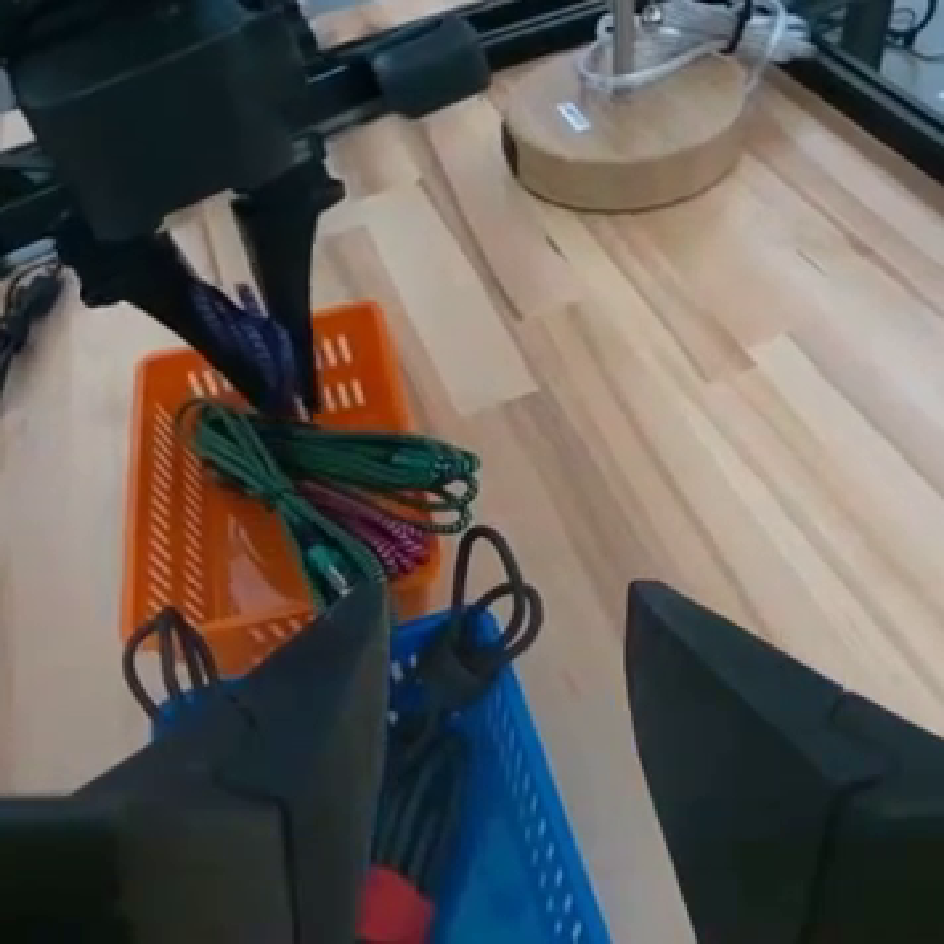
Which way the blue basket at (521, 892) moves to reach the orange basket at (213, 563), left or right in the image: left.
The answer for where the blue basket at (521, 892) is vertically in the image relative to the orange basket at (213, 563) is down.
